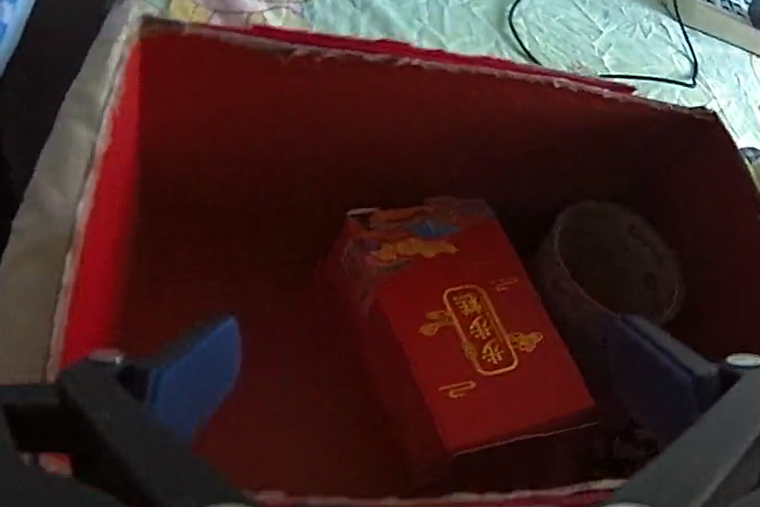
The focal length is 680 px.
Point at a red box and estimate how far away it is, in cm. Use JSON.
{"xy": [467, 360], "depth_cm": 29.0}
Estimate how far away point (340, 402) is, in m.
0.304
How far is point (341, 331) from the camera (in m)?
0.333
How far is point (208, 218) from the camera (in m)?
0.352
